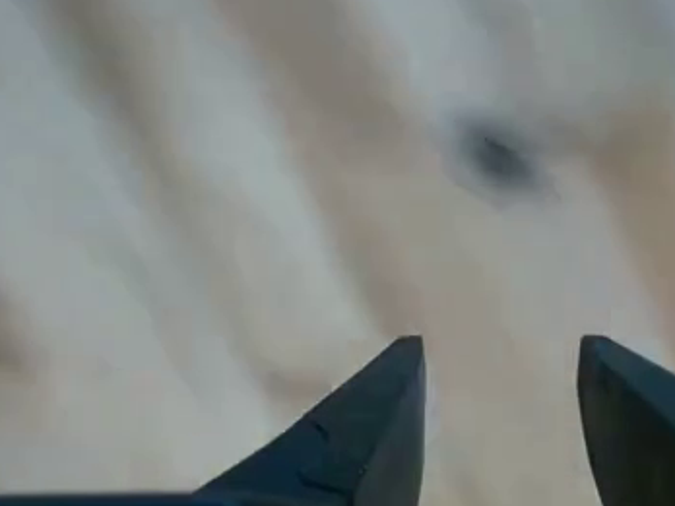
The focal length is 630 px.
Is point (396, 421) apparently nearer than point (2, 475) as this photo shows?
Yes

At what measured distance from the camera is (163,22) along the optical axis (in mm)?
211

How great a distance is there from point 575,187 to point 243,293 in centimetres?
11.5

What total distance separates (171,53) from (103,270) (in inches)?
2.85

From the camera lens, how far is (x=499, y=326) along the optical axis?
0.206 metres

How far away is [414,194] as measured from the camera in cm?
20.6

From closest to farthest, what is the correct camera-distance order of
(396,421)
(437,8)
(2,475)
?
(396,421), (437,8), (2,475)

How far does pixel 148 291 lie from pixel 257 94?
7.2 centimetres

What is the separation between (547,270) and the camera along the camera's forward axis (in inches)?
8.01

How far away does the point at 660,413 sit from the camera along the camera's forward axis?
0.070 meters

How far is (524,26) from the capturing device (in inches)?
7.86

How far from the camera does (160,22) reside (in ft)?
0.692

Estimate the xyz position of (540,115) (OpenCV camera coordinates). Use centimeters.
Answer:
(6.7, -4.6, 20.1)

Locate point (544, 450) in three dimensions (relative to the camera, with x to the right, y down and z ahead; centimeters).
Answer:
(7.1, 6.8, 20.7)

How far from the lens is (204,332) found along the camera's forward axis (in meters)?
0.215

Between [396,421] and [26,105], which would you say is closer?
[396,421]

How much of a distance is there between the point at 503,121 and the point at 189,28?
10.4 cm

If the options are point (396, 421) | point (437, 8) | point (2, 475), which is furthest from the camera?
point (2, 475)

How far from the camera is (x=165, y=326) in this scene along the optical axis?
0.216 meters

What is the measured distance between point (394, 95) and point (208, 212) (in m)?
0.071

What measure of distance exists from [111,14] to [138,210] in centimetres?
6.2

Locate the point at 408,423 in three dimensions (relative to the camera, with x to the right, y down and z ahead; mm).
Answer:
(9, 22, 80)
